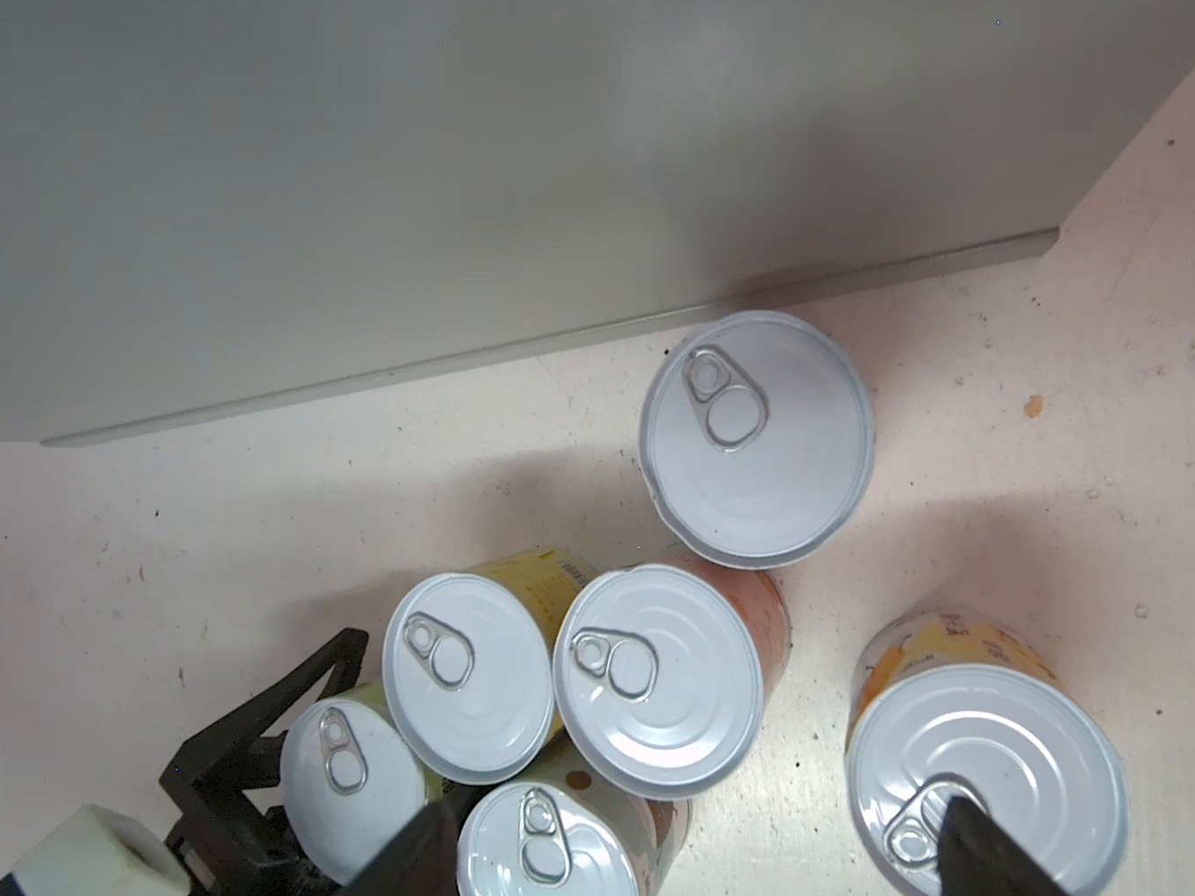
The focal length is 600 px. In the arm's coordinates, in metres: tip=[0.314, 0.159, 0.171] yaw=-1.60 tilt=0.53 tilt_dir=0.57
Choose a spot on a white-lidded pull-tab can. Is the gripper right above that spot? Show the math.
White-lidded pull-tab can: pixel (565, 854)
Where the gripper would land: (800, 613)
Offset right in the picture ≈ -0.076 m
Offset up in the picture ≈ -0.074 m
Picture right, in the arm's axes = (cos(yaw), sin(yaw)) = (cos(-1.60), sin(-1.60)) = (-0.029, -1.000)
Picture up, in the arm's axes = (-sin(yaw), cos(yaw)) = (1.000, -0.029)
Move = offset right × picture right + offset up × picture up = -0.076 × (-0.029, -1.000) + (-0.074) × (1.000, -0.029) = (-0.072, 0.078) m
New position = tip + move = (0.314, 0.159) + (-0.072, 0.078) = (0.242, 0.237) m
Length of the move = √((-0.072)² + 0.078²) = 0.106 m
Lined up (within 0.02 m)? 0.106 ≥ 0.02, so no
